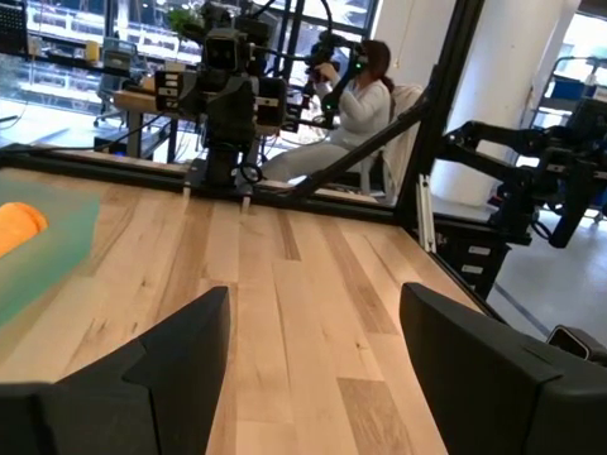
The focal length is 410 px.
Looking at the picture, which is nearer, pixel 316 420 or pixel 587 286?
pixel 316 420

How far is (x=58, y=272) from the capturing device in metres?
0.390

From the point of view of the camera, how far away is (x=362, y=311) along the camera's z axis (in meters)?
0.476

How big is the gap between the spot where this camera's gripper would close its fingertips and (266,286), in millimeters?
377

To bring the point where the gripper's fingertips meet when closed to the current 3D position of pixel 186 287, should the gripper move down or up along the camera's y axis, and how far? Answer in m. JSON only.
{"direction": "down", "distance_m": 0.045}

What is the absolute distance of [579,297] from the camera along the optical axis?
2.807 m

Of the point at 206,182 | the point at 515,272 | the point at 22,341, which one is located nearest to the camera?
the point at 22,341

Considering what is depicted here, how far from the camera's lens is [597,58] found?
154.98 inches

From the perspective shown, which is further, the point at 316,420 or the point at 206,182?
the point at 206,182

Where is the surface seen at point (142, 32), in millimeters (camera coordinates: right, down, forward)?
(-1322, -1600, 3265)

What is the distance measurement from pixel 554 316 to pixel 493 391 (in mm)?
2807

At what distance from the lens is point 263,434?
0.929 ft

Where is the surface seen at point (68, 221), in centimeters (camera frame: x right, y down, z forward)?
(-23.2, -0.6, 38.8)

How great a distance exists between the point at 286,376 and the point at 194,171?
1.682ft

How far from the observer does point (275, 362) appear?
1.175 ft

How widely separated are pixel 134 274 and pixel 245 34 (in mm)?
353

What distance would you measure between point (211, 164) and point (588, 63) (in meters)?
4.490

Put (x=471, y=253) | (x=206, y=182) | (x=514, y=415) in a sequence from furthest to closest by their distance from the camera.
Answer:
(x=471, y=253) → (x=206, y=182) → (x=514, y=415)

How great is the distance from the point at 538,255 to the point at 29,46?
14.406 ft

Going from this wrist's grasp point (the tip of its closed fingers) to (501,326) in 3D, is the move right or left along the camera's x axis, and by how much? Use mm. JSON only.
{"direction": "right", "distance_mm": 35}

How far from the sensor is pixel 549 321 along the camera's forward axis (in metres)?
2.379

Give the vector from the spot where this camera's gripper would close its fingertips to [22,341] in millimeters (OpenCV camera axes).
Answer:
(-224, 70, 194)

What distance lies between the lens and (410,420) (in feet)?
1.094

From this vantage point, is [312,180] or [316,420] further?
[312,180]

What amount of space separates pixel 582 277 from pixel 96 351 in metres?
3.674

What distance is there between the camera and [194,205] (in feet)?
2.230

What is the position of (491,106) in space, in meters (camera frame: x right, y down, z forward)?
(1.634, -1.056, 3.694)
